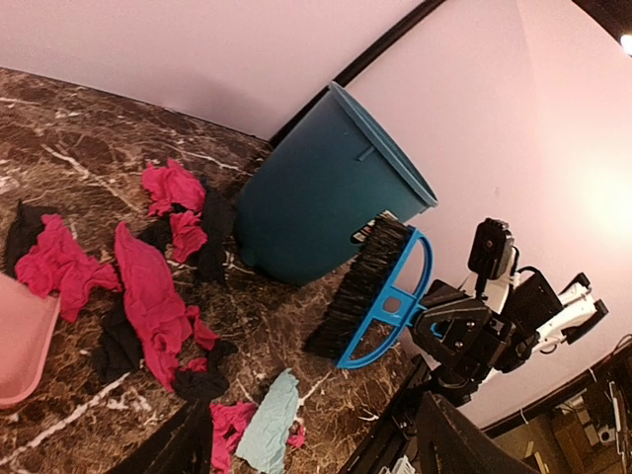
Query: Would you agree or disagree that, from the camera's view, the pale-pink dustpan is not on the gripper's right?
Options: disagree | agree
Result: agree
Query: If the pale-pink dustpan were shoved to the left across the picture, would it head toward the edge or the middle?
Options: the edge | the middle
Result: the edge
